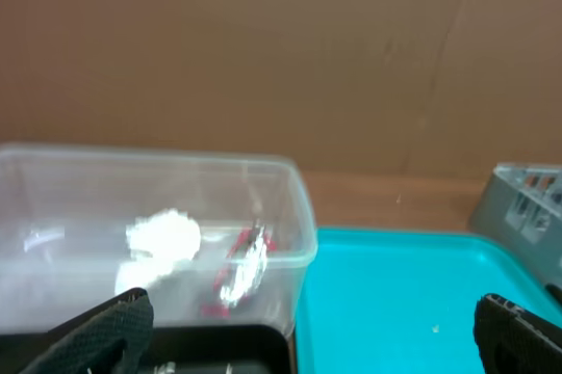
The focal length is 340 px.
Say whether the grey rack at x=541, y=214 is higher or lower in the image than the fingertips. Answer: higher
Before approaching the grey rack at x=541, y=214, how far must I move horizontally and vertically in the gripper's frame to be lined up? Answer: right: 289 millimeters, down: 147 millimeters
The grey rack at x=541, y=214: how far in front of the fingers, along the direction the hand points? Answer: approx. 300 millimeters
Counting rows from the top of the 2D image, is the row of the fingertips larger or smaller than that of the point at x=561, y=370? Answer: smaller
